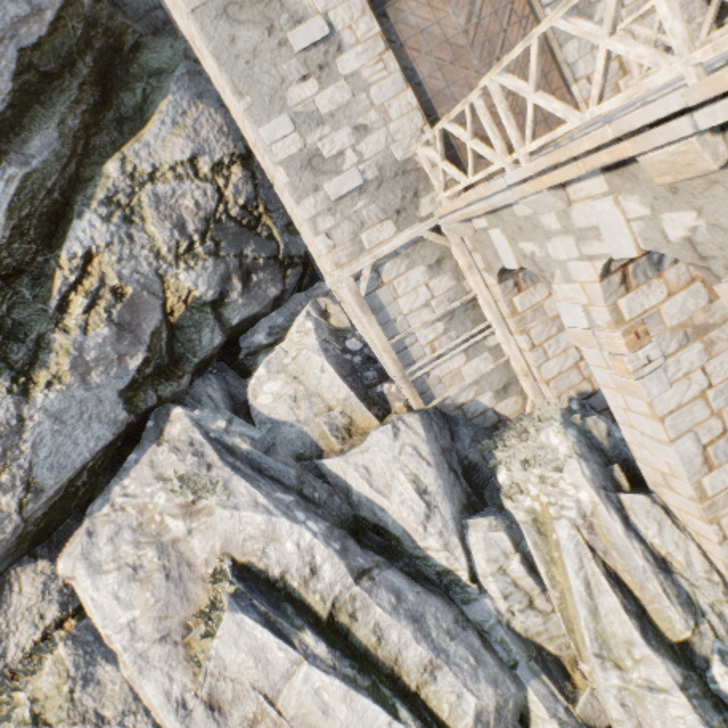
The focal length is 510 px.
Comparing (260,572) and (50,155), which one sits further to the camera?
(50,155)

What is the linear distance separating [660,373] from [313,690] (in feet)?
22.8

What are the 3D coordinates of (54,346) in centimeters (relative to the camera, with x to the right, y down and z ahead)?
(-582, -33, 910)

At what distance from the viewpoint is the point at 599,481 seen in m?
9.06

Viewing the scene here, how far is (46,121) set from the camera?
31.1 feet

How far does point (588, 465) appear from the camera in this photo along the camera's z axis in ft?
30.1

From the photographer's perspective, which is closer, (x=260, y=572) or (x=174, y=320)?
(x=260, y=572)

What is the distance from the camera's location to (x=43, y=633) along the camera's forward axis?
361 inches

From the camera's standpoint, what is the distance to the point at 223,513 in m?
8.81

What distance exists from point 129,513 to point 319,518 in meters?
3.64

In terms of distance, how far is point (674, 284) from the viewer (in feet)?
24.2

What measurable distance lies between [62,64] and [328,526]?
10.6m

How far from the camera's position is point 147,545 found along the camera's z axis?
9126mm

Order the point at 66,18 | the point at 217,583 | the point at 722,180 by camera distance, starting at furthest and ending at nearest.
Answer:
the point at 66,18 > the point at 217,583 > the point at 722,180

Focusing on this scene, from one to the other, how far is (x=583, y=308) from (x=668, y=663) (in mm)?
5353

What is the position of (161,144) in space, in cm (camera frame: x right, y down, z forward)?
(-421, -454, 1018)

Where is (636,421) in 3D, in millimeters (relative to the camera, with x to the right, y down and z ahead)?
(4138, 881, 8228)

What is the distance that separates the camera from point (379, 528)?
9700 mm

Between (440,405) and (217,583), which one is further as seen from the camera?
(440,405)

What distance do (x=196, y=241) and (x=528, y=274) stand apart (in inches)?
265

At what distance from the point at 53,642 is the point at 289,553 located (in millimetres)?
4937

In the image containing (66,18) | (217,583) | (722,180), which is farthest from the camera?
(66,18)

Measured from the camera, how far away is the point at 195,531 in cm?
907
